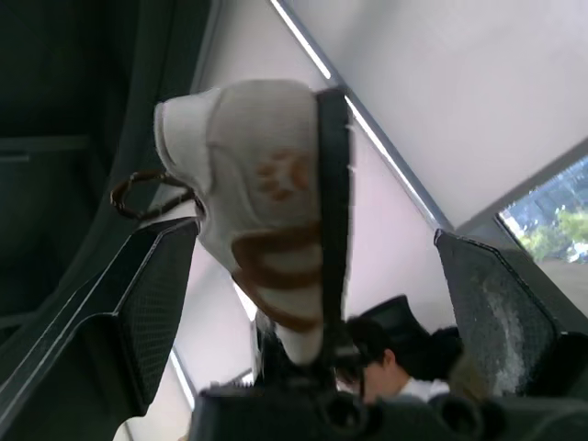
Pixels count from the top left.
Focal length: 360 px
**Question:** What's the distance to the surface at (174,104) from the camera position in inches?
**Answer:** The camera is 3.6 in from the surface at (174,104).

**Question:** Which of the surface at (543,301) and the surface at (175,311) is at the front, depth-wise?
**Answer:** The surface at (543,301) is nearer the lens.

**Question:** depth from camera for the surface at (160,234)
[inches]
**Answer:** I'd say 3.3 in.

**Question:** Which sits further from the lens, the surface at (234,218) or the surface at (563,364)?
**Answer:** Looks like the surface at (234,218).

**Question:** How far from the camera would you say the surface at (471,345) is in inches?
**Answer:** About 3.5 in.

